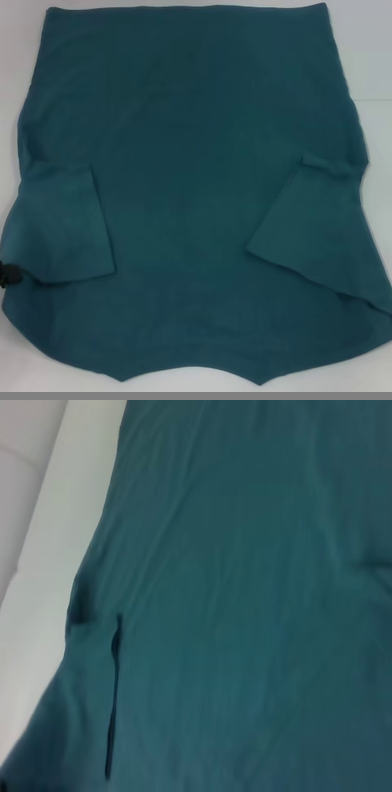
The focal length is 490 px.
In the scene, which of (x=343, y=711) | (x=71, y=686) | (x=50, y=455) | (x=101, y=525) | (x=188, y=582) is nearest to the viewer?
(x=343, y=711)

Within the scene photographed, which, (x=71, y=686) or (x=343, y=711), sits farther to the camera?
(x=71, y=686)

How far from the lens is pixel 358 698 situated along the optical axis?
31.5 centimetres

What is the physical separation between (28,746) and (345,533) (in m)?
0.415

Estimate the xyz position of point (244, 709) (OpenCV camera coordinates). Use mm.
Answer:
(38, 89, 384)

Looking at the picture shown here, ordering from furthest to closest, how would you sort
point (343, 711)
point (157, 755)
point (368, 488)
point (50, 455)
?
point (50, 455), point (157, 755), point (368, 488), point (343, 711)

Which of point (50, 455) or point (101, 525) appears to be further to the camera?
point (50, 455)

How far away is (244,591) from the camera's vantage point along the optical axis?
0.434 metres

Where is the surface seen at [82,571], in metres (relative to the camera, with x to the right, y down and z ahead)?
(-0.154, -0.034, 0.677)

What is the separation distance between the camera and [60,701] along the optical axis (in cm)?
57.6

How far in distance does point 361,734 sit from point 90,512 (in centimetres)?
57.1

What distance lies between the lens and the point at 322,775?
12.39 inches

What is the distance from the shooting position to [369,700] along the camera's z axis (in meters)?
0.309

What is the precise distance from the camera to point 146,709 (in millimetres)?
476

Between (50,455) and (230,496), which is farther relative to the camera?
(50,455)

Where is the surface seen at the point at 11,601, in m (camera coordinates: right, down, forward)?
(-0.328, 0.009, 0.885)

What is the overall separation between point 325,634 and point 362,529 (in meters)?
0.082

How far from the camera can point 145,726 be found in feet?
1.540

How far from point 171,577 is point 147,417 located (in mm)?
315

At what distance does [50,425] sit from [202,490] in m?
0.639

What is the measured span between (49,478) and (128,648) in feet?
1.864

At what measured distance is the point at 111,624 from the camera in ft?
1.897

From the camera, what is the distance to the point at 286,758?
0.340m
